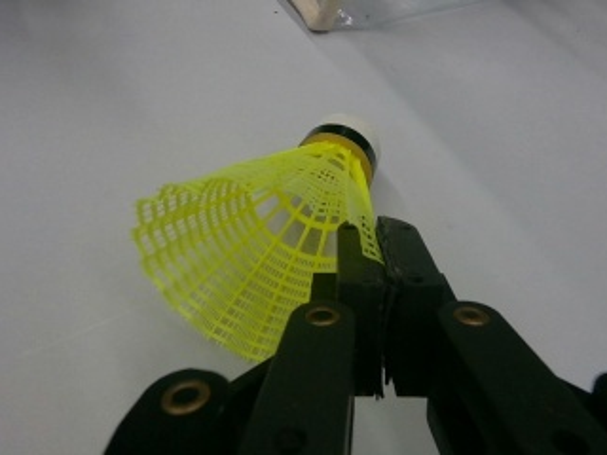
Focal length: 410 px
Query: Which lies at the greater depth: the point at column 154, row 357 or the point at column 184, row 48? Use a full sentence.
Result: Of the pair the point at column 154, row 357 and the point at column 184, row 48, the one farther out is the point at column 184, row 48.
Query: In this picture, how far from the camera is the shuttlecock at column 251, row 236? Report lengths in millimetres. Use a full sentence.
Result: The camera is separated from the shuttlecock at column 251, row 236 by 113 millimeters.
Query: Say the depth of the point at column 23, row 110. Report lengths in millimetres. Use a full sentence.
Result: The point at column 23, row 110 appears at a camera distance of 172 millimeters.
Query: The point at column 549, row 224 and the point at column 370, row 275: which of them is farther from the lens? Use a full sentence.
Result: Between the point at column 549, row 224 and the point at column 370, row 275, the object deeper in the scene is the point at column 549, row 224.
